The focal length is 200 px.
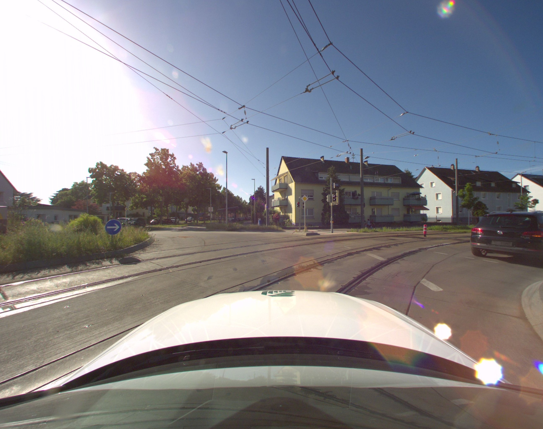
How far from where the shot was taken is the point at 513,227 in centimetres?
615

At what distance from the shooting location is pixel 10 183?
3052 centimetres

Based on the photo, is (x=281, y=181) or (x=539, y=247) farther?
(x=281, y=181)

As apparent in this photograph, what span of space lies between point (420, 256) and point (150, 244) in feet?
36.8

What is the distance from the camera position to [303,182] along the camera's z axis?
98.2ft

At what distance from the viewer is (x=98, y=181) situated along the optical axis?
36.7 m

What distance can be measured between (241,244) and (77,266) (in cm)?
596

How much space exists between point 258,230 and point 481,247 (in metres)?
16.4

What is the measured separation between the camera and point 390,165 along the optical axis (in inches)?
1631

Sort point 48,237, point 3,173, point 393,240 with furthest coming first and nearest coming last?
point 3,173, point 393,240, point 48,237

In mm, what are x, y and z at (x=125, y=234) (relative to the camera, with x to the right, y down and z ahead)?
(-7046, 962, 9533)

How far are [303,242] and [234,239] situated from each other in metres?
4.11

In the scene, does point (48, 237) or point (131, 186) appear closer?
point (48, 237)

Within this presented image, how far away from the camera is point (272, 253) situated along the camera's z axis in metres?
7.96

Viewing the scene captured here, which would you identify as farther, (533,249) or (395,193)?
(395,193)

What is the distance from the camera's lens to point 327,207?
2687 centimetres

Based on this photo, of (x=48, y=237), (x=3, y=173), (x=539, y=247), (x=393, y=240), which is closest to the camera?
(x=539, y=247)

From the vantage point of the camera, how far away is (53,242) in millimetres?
6518

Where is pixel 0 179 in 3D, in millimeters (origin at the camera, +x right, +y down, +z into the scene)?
(-39242, -4791, 28998)

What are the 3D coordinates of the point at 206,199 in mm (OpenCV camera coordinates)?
(-16976, -3353, 49913)

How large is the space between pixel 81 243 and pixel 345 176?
1284 inches

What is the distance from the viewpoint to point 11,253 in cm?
564

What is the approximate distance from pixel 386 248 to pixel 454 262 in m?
2.53
